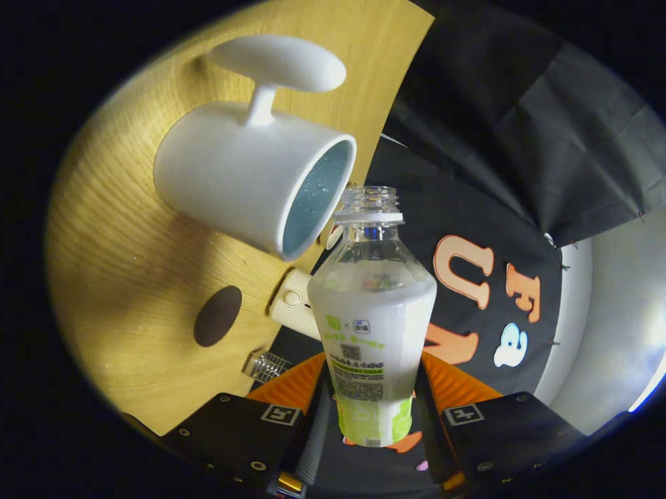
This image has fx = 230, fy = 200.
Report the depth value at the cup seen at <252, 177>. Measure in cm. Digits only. 6.8
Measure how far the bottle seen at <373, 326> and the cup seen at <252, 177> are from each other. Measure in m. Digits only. 0.074
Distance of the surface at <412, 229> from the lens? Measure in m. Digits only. 0.810
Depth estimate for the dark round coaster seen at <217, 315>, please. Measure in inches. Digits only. 8.4
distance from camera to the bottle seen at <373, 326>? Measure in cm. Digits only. 8.0
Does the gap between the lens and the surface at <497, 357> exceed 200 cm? no
